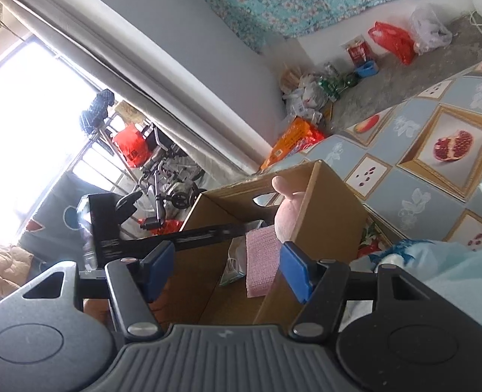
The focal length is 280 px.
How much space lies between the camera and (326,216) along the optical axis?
0.307 m

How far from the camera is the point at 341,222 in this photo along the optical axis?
32.4 centimetres

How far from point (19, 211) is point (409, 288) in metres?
2.867

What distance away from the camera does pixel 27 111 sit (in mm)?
2147

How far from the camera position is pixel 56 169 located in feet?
7.561

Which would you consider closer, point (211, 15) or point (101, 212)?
point (101, 212)

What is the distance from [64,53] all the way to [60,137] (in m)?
1.294

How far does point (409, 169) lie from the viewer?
34.9cm

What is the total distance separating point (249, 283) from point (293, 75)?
5.842 ft

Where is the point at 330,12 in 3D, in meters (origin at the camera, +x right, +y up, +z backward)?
(0.577, 1.123, -1.406)

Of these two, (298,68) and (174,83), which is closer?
(174,83)

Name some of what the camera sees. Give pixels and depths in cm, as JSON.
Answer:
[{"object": "patterned tablecloth", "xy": [409, 200], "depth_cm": 32.2}, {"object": "box", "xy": [330, 192], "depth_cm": 31.8}]

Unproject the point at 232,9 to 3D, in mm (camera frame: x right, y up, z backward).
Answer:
(-43, 1283, -1633)

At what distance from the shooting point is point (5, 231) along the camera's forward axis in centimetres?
187.4

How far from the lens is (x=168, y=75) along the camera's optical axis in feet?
5.049

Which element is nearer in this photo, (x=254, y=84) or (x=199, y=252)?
(x=199, y=252)

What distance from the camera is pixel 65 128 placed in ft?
7.899

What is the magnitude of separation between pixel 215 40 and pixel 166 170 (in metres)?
1.017
